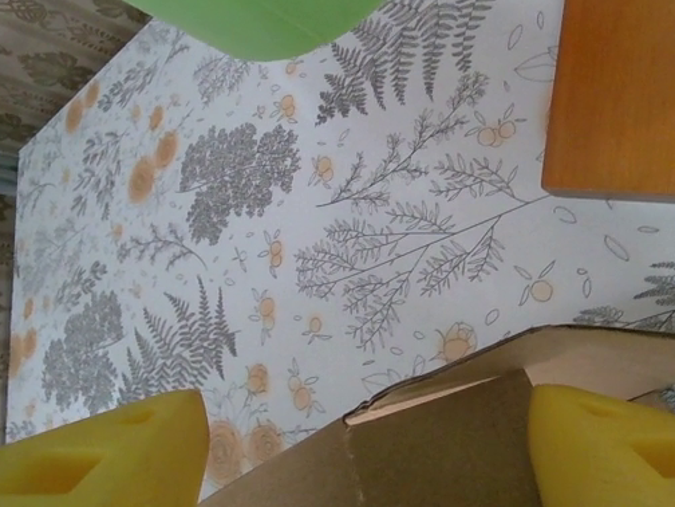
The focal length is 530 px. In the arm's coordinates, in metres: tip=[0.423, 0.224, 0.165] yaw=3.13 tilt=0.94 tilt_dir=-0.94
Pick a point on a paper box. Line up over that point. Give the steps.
Paper box: at (438, 470)
Spot straight below the gripper: (445, 402)
Offset right in the image ≈ 0.002 m
Offset up in the image ≈ -0.012 m
Image right, in the arm's axes = (cos(yaw), sin(yaw)) = (cos(3.13), sin(3.13)) = (-1.000, 0.012)
Image up, in the arm's axes = (-sin(yaw), cos(yaw)) = (-0.012, -1.000)
Move = offset right × image right + offset up × image up = 0.002 × (-1.000, 0.012) + (-0.012) × (-0.012, -1.000) = (-0.002, 0.012) m
Goal = tip + move = (0.423, 0.224) + (-0.002, 0.012) = (0.421, 0.236) m
Distance to move = √((-0.002)² + 0.012²) = 0.012 m
Lined up already (within 0.02 m)? 0.012 < 0.02, so yes
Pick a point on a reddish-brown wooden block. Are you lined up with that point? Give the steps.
Reddish-brown wooden block: at (652, 40)
Spot straight below the gripper: (445, 402)
Offset right in the image ≈ 0.040 m
Offset up in the image ≈ 0.122 m
Image right, in the arm's axes = (cos(yaw), sin(yaw)) = (cos(3.13), sin(3.13)) = (-1.000, 0.012)
Image up, in the arm's axes = (-sin(yaw), cos(yaw)) = (-0.012, -1.000)
Move = offset right × image right + offset up × image up = 0.040 × (-1.000, 0.012) + 0.122 × (-0.012, -1.000) = (-0.041, -0.122) m
Goal = tip + move = (0.423, 0.224) + (-0.041, -0.122) = (0.382, 0.102) m
Distance to move = √((-0.041)² + (-0.122)²) = 0.129 m
Lined up (within 0.02 m)? 0.129 ≥ 0.02, so no
